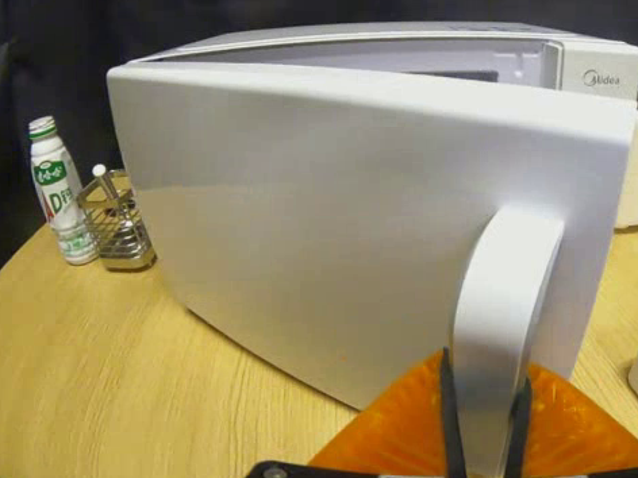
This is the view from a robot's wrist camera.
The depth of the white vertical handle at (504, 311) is 3.9 inches.
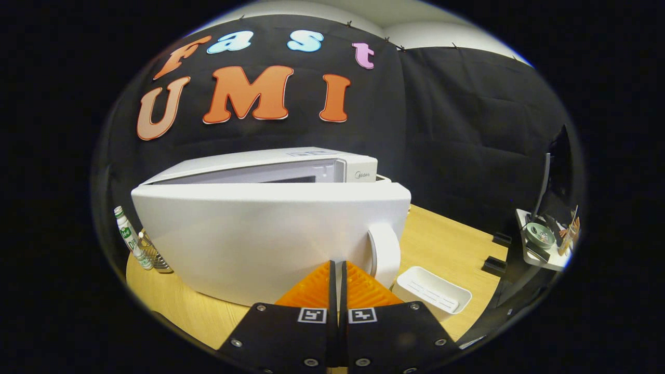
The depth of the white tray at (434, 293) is 8.1 inches.
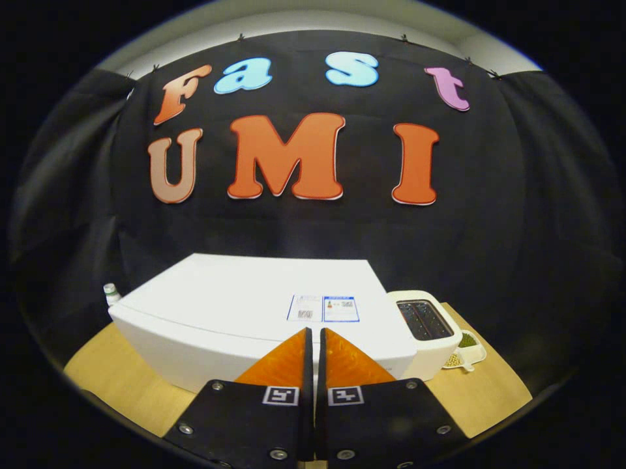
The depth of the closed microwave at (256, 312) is 8.7 inches.
